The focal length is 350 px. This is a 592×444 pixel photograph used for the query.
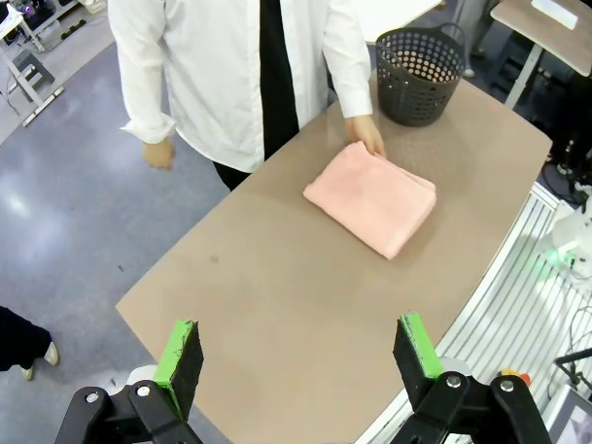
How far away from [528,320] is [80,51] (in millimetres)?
3987

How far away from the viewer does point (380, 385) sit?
651mm

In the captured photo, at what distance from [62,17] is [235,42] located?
4584mm

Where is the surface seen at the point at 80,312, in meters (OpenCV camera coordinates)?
(-1.187, 0.491, 1.644)

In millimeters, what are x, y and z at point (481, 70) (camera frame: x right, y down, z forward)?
(1374, -1133, 2204)

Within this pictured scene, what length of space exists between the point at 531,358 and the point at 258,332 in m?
0.733

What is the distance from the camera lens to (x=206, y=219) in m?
0.841

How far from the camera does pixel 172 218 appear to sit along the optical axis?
1867 millimetres

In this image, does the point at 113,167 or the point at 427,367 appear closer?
the point at 427,367

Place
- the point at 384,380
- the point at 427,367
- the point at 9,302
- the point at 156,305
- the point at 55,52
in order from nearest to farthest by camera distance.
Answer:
the point at 427,367 < the point at 384,380 < the point at 156,305 < the point at 9,302 < the point at 55,52

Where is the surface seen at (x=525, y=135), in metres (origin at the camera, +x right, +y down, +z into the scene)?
(0.704, -0.269, 0.903)

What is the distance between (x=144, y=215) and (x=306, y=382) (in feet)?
5.086

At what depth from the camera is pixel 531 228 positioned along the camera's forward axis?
0.918m

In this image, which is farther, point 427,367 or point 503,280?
point 503,280

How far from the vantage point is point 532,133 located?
904 millimetres

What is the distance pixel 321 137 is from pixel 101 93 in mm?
2336

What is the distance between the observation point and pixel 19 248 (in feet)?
6.055

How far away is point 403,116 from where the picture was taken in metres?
0.889

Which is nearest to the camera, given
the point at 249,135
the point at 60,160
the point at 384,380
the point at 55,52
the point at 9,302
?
the point at 384,380

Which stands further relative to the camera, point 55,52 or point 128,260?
point 55,52

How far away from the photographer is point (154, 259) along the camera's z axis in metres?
1.760

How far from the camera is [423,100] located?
2.660ft

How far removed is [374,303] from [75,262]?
1.801m
